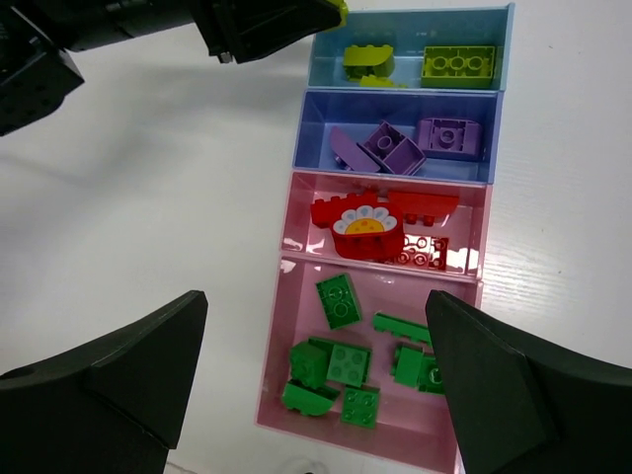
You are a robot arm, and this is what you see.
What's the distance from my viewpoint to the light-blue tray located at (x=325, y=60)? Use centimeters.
38.2 centimeters
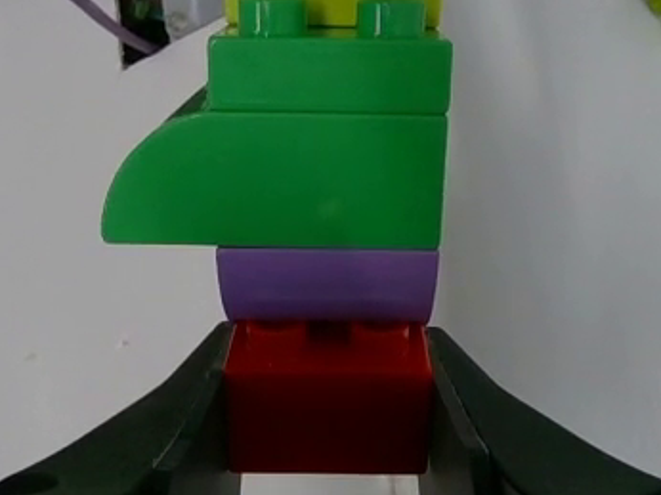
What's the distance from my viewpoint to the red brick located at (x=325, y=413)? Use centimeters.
11.5 centimeters
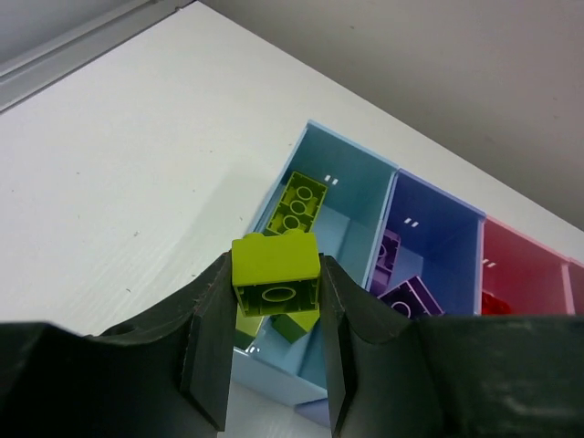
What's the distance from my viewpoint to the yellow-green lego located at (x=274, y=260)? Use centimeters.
13.1 centimeters
